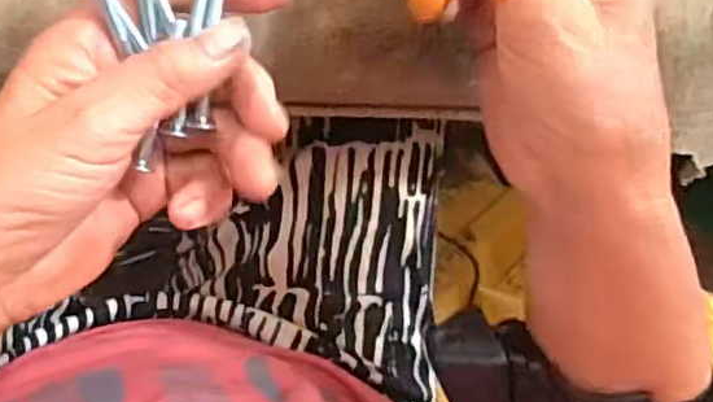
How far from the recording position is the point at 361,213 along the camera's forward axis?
1.435ft

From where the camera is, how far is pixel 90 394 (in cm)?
33.7

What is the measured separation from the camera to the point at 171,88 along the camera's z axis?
226mm

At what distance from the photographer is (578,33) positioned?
0.260 metres

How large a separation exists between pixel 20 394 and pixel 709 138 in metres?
0.379

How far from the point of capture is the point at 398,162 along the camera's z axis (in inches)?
17.20

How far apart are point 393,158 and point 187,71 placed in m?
0.220

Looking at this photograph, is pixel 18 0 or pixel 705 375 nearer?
pixel 18 0

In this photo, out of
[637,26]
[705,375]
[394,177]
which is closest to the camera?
[637,26]

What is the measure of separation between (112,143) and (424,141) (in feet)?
0.840

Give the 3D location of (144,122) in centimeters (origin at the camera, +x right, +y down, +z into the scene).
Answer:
(-6.9, -2.5, 22.2)

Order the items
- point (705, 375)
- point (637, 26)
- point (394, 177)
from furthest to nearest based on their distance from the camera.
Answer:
point (394, 177)
point (705, 375)
point (637, 26)

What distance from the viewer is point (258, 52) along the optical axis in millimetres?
317

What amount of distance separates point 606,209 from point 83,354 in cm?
26.7

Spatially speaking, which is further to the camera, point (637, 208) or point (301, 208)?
point (301, 208)

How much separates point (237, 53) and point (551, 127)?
11.8cm

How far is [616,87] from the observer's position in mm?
266

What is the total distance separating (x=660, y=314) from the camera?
0.962 ft

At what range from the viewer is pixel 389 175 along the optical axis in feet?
1.434

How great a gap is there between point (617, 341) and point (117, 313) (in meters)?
0.275

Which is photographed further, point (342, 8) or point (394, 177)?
point (394, 177)

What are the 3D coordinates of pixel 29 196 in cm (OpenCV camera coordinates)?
(-10.1, -0.1, 20.7)

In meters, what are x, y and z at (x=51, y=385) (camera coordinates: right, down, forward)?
(-0.156, 0.094, 0.347)
